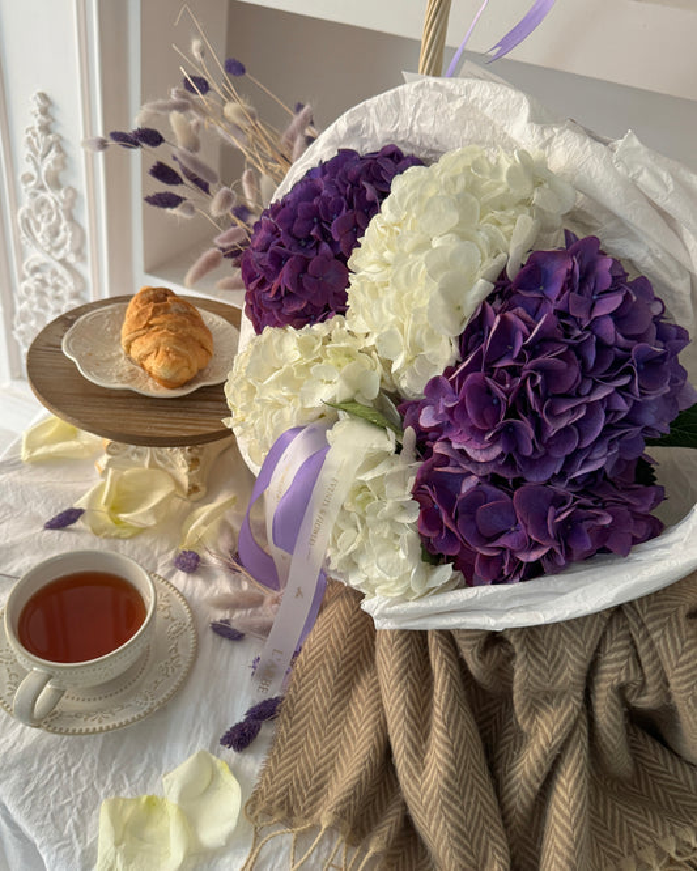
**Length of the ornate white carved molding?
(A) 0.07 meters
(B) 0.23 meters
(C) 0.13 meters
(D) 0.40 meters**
D

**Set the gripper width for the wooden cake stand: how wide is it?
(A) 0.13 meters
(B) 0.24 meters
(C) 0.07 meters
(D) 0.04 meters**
B

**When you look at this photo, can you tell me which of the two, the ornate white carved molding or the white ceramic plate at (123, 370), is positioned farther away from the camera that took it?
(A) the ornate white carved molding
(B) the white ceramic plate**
A

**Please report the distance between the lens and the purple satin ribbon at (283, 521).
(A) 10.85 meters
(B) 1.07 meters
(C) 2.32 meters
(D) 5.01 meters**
B

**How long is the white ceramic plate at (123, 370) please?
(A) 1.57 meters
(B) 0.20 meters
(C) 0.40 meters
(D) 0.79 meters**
B

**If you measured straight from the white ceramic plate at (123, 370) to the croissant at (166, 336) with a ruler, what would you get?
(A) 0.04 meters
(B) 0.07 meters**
B

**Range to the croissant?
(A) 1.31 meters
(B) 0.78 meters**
A

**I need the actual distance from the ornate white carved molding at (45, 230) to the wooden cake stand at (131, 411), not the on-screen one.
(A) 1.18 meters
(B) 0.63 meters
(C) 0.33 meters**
B

